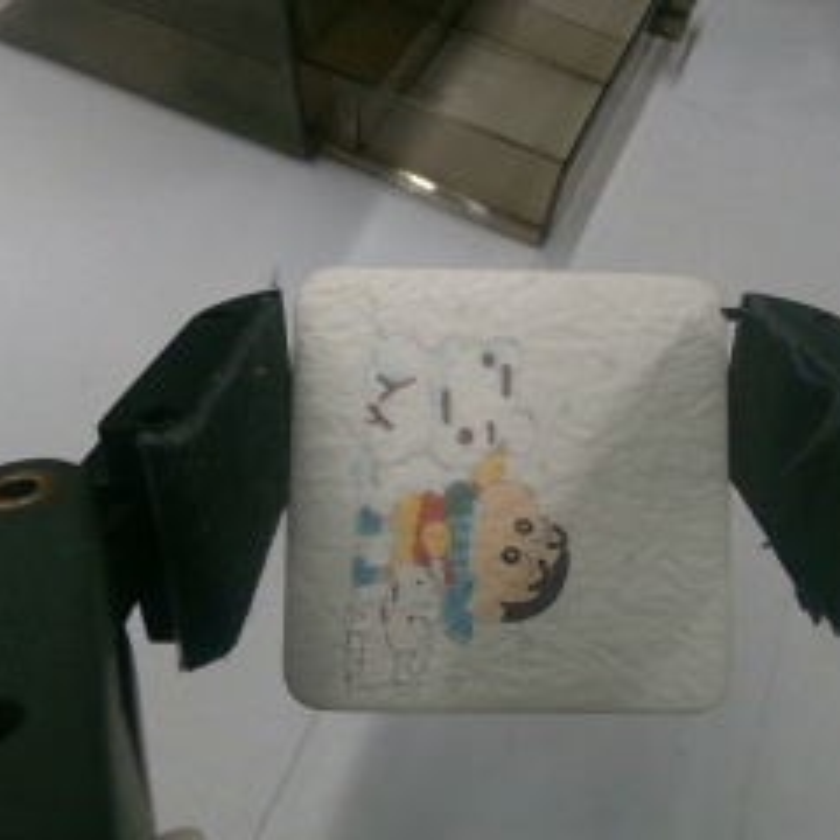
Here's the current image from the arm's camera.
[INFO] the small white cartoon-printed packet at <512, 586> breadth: 5.1 centimeters.
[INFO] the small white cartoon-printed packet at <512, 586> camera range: 8.8 centimeters.
